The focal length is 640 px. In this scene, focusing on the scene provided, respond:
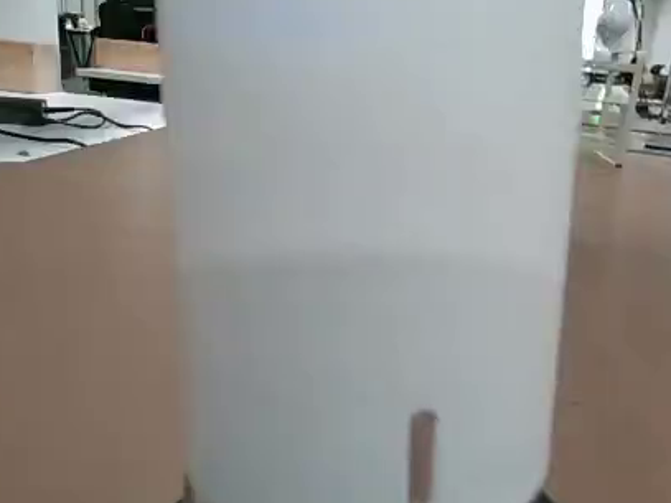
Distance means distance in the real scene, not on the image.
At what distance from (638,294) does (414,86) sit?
1.268ft

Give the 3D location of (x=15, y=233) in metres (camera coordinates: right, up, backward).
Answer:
(-0.209, 0.012, -0.447)

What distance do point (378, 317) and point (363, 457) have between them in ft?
0.067

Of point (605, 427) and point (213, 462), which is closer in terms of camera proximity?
point (213, 462)

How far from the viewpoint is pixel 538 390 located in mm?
95

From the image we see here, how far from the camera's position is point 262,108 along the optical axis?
0.079 m

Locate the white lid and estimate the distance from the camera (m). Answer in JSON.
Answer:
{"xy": [378, 183], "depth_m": 0.078}

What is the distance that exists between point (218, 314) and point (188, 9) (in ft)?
0.129

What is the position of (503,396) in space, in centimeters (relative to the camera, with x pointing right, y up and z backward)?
(2.4, -2.1, -9.0)

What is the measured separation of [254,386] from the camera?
0.089 m

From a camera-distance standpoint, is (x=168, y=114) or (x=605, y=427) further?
(x=605, y=427)

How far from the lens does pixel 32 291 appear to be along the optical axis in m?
0.352

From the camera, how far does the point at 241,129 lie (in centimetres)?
8.1

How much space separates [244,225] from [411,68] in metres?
0.029

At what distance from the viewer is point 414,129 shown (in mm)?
77

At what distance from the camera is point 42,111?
95.5cm

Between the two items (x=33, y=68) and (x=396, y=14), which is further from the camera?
(x=33, y=68)

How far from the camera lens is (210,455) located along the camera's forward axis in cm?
9.6
